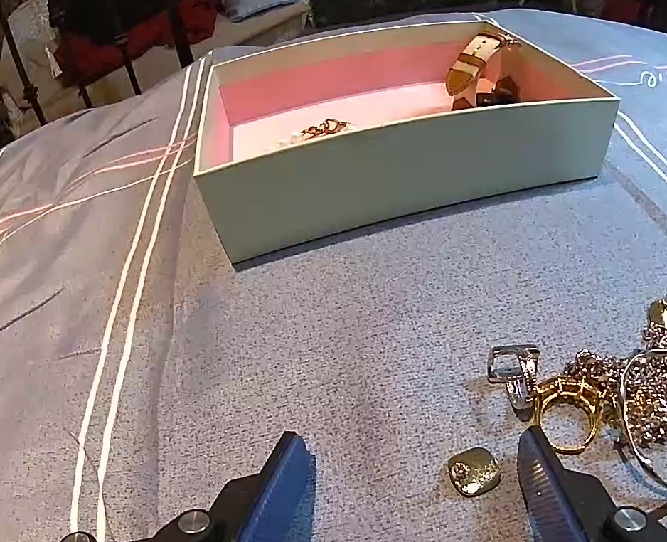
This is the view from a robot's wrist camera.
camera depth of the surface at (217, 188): 6.6 inches
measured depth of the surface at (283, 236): 7.6 inches
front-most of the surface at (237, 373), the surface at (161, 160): the surface at (237, 373)
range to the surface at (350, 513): 4.3 inches
